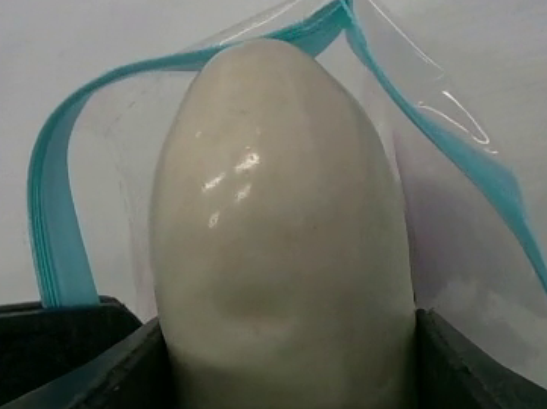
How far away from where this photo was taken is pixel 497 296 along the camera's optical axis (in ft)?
0.74

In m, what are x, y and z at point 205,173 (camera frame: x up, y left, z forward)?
(0.005, 0.012, 0.109)

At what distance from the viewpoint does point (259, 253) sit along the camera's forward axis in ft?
0.35

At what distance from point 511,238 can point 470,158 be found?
0.04 meters

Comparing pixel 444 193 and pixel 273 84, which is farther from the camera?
pixel 444 193

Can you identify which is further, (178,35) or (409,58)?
(178,35)

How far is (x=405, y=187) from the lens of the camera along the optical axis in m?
0.26

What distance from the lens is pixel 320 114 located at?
113mm

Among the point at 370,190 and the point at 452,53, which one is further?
the point at 452,53

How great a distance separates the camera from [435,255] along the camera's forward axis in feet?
0.80

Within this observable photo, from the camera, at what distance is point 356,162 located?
113 millimetres

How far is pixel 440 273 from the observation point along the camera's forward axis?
0.24 metres

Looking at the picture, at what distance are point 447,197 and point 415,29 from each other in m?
0.07

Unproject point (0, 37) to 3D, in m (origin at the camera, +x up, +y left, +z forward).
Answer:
(0.131, 0.214, 0.497)

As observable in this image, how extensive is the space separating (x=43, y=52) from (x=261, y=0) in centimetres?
21.2

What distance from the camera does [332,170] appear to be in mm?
109

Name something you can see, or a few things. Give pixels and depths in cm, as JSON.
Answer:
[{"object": "radish", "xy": [287, 187], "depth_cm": 10.6}]

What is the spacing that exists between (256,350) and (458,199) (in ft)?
0.51
